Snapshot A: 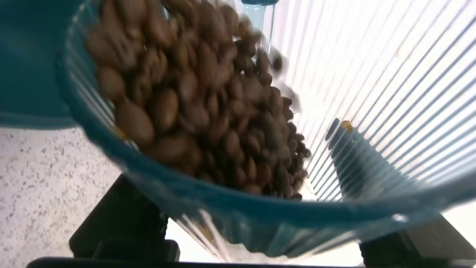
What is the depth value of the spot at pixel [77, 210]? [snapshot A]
~0.246 metres
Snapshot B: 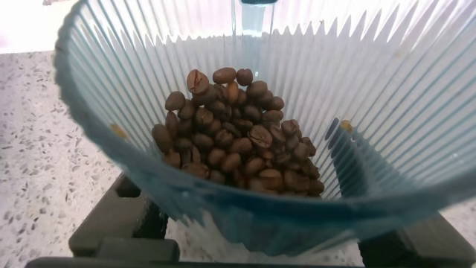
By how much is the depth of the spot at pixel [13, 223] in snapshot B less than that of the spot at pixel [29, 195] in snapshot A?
0.046 metres
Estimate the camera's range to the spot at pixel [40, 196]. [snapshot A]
~0.194 metres
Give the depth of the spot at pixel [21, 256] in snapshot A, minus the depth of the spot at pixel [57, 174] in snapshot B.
0.044 metres
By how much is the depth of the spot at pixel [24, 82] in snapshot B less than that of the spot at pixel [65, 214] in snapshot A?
0.045 metres
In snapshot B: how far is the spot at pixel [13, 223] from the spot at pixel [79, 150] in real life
~0.053 metres
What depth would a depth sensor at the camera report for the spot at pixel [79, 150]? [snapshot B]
~0.163 metres
